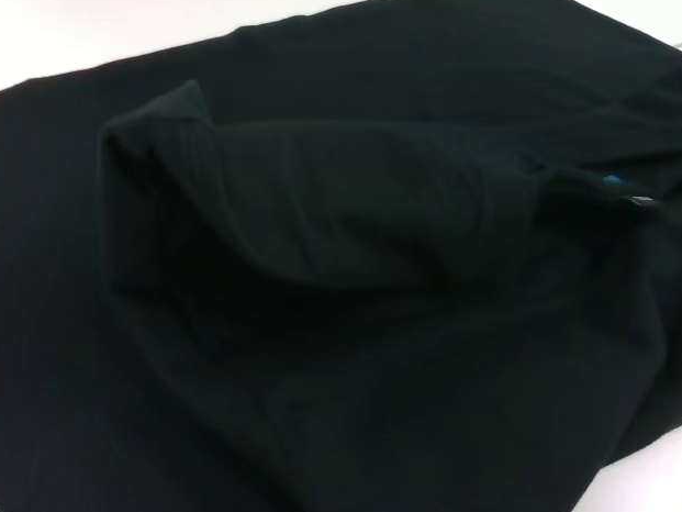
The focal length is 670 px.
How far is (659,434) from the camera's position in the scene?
256 millimetres

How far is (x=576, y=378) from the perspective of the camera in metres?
0.269

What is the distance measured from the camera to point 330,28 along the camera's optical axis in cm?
49.3

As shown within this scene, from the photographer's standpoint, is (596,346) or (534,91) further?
(534,91)

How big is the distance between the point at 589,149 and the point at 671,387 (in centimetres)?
16.6

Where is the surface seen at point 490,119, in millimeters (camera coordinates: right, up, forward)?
(92, 84, 416)

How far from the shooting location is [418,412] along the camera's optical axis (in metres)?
0.251

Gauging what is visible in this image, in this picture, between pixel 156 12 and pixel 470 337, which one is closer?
pixel 470 337

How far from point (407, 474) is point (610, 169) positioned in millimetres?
240

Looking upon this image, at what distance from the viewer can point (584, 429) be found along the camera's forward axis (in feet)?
0.824

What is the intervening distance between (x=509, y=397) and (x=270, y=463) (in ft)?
0.314

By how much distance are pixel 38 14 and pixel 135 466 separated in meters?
0.384

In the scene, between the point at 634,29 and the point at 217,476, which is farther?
the point at 634,29

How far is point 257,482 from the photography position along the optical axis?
0.225 meters

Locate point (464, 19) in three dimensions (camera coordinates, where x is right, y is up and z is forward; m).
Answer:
(0.095, 0.183, 0.524)

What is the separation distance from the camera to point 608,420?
0.256 metres

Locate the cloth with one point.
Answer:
[316, 202]

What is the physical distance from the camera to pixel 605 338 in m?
0.286
